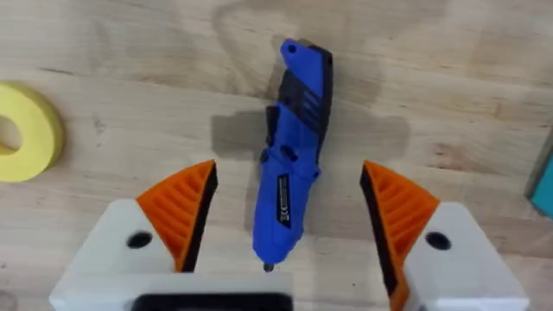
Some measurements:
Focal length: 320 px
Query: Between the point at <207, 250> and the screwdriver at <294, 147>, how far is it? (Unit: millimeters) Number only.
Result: 158
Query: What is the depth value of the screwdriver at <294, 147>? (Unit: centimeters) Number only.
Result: 27
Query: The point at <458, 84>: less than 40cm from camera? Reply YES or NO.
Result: YES.
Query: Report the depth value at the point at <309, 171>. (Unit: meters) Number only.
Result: 0.28
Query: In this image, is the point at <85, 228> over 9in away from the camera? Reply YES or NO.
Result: YES.
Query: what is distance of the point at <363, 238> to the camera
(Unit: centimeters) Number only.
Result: 34
